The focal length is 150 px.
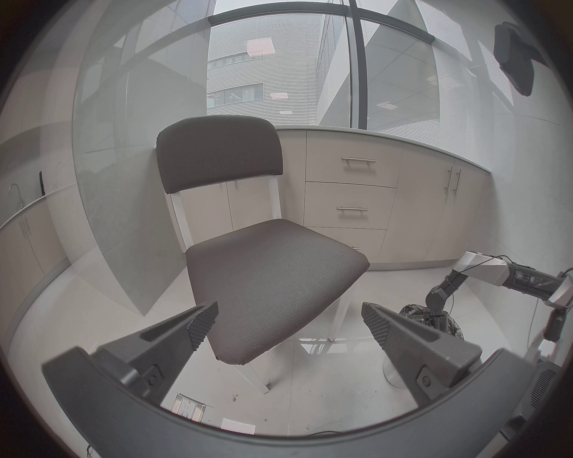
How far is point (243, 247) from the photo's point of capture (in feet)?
1.306

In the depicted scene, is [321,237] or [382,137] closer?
[321,237]

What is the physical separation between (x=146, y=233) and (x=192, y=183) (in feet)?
1.815

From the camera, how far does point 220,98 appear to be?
0.951 m

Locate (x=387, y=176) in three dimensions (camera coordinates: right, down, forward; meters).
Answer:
(0.470, -0.250, 0.622)

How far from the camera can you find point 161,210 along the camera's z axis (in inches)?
28.83

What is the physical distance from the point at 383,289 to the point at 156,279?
1.309m

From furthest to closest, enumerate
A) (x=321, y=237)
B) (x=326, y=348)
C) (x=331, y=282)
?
(x=326, y=348), (x=321, y=237), (x=331, y=282)

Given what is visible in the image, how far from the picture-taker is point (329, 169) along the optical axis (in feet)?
2.100

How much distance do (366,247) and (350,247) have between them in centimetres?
49.6

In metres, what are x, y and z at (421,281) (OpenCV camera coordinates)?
(0.898, 0.342, 0.799)

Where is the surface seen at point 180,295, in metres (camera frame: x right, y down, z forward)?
(-0.604, 0.374, 0.743)

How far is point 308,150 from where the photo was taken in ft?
2.006

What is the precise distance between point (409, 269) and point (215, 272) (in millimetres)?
1215

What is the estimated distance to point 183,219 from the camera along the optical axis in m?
0.406

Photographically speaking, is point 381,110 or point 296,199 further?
point 381,110

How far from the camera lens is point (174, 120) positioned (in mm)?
697

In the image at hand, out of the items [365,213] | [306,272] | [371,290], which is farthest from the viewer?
[371,290]

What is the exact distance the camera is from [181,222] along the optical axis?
401mm

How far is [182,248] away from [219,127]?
2.834 ft

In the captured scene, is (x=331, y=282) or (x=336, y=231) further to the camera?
(x=336, y=231)

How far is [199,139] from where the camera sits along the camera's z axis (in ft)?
1.135

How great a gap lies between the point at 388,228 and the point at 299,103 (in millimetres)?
1051
